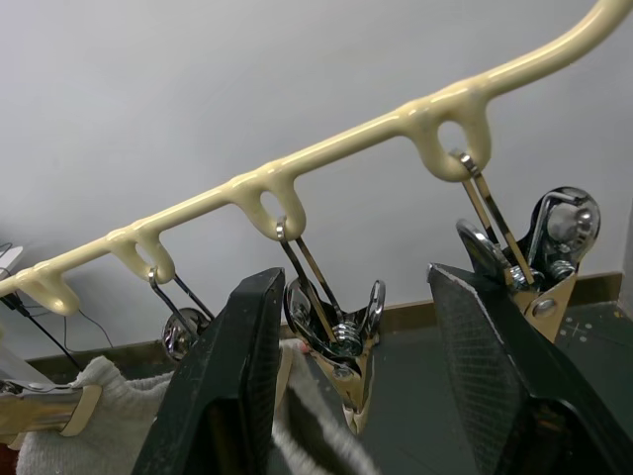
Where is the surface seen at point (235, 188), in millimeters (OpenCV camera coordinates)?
(-26, -14, 120)

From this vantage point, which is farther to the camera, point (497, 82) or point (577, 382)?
point (497, 82)

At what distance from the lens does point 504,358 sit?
0.07 m

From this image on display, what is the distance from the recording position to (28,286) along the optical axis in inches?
6.02

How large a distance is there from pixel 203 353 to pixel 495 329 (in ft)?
0.17

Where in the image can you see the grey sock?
[316, 427]

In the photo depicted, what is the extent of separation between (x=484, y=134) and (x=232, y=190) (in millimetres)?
74

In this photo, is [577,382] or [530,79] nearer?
[577,382]

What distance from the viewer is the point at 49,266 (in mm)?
149

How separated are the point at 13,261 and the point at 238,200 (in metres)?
1.02

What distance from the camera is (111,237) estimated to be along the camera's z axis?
13.4cm

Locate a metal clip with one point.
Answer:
(341,332)

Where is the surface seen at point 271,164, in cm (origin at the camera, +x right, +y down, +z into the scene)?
(-1.4, -2.1, 11.8)

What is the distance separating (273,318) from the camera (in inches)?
3.37

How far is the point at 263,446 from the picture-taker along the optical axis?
74mm

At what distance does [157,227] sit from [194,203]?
0.054 feet

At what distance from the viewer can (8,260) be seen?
874 millimetres

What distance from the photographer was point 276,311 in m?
0.09

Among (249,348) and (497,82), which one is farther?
(497,82)
